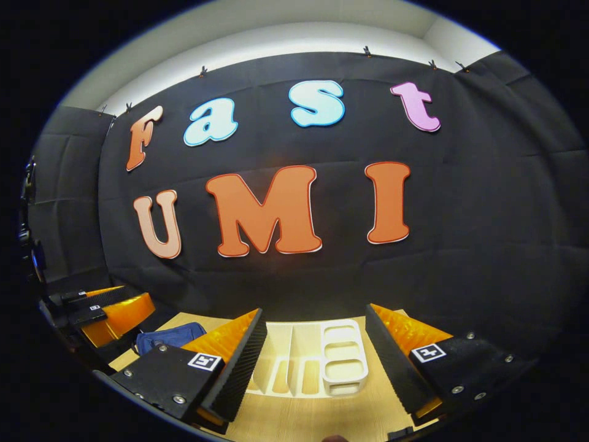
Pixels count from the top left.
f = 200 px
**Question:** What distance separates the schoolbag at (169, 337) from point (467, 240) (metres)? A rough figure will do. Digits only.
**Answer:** 1.23

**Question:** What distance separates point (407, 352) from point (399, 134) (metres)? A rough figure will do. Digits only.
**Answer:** 0.70

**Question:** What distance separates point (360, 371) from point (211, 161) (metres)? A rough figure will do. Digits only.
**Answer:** 0.80

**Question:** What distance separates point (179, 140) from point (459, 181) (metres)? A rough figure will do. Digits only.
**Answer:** 1.09

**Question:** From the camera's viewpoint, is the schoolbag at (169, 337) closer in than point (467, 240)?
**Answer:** Yes

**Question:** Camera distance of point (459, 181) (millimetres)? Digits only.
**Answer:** 553

